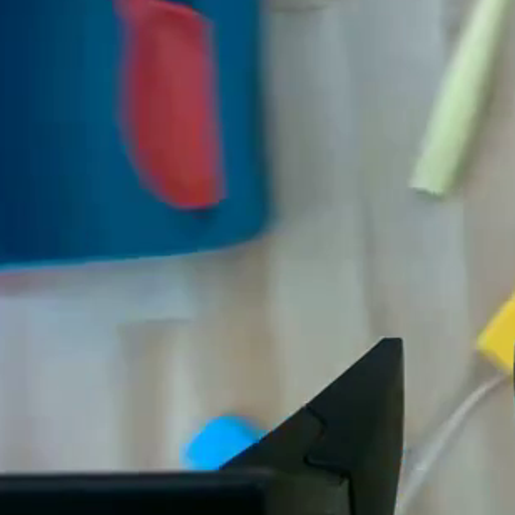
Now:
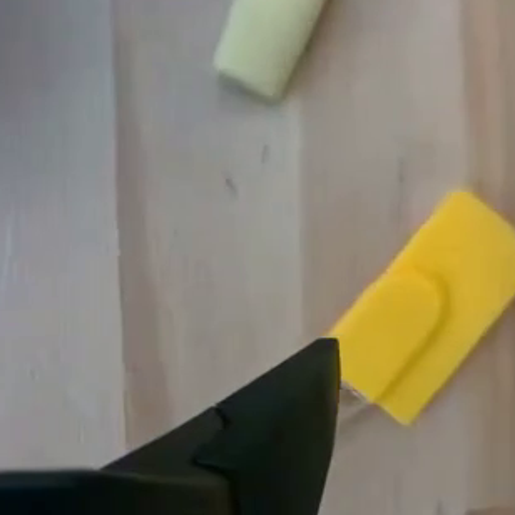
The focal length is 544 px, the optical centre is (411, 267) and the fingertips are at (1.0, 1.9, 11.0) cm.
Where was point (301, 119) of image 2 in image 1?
[463, 208]
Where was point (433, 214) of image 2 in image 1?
out of view
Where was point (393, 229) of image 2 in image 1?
out of view
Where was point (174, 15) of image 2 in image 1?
[386, 160]
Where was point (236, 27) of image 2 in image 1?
[422, 164]
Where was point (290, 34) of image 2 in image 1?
[453, 159]
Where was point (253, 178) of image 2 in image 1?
[435, 246]
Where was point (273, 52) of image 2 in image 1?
[443, 172]
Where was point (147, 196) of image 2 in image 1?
[378, 262]
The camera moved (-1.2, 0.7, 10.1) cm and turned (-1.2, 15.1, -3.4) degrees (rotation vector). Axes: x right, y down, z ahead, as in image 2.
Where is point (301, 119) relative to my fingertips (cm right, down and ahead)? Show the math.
Match in image 1: (463, 208)
Lens distortion: small
With the camera's turn undone = (463, 208) rotated by (1.2, -15.1, 3.4) degrees = (322, 195)
Disparity in y = 195 - 119 = 76 px
Pixels from centre = 195 - 267 = -72 px
Depth = (focal length · move down - pixels from centre · move ahead) / disparity = (544 · 0.7 - (-72) · 10.1) / 76 = (380.8 - (-727.2)) / 76 = 1108 / 76 = 14.6 cm
Right of the camera = (x - centre x) · depth / focal length = (301 - 411) · 14.6 / 544 = -3.0 cm
Down from the camera = (y - centre y) · depth / focal length = (119 - 267) · 14.6 / 544 = -4.0 cm
Offset = (right, down, depth) - fingertips = (-3.0, -4.0, 14.6) - (1.0, 1.9, 11.0) = (-4.0, -5.9, 3.6) cm
Between the fingers? no
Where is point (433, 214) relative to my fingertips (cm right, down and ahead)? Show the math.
Match in image 1: out of view, so can't triangulate
Estimated depth ≈ 14.5 cm
Right of the camera = (x - centre x) · depth / focal length = (433 - 411) · 14.5 / 544 = 0.6 cm
Down from the camera = (y - centre y) · depth / focal length = (214 - 267) · 14.5 / 544 = -1.4 cm
Offset = (right, down, depth) - fingertips = (0.6, -1.4, 14.5) - (1.0, 1.9, 11.0) = (-0.4, -3.3, 3.5) cm
Between the fingers? no
